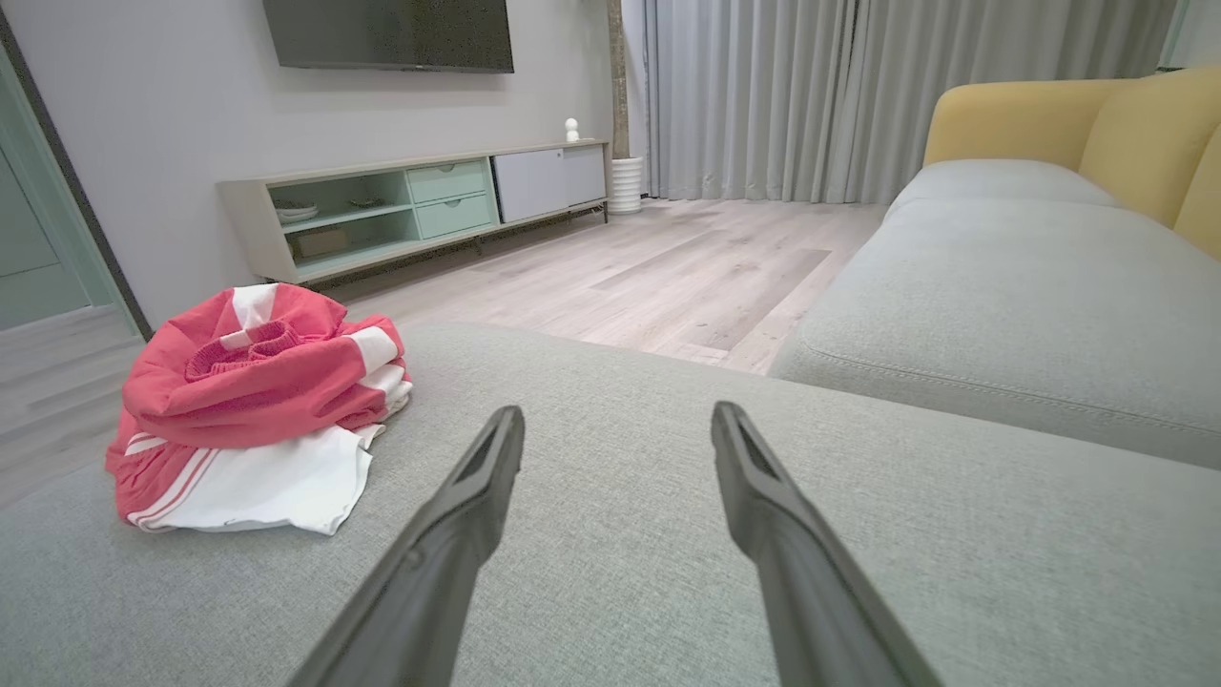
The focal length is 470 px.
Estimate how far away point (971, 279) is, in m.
0.593
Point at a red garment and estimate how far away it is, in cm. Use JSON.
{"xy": [256, 370], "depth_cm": 27.8}
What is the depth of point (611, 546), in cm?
23.0
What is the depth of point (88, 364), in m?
1.528
